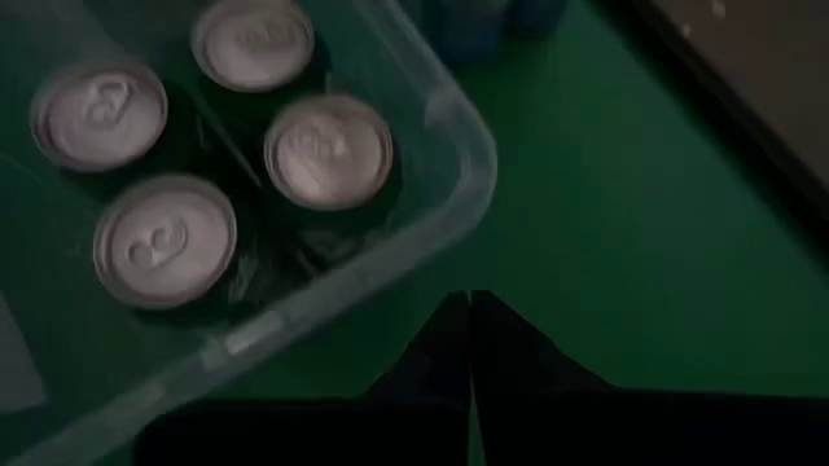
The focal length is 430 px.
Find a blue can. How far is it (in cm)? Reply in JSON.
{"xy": [464, 30], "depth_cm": 30.5}
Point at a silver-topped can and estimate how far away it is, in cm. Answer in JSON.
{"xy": [165, 232], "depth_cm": 16.8}
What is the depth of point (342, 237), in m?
0.19
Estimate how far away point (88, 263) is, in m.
0.28
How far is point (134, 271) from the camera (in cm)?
16.2
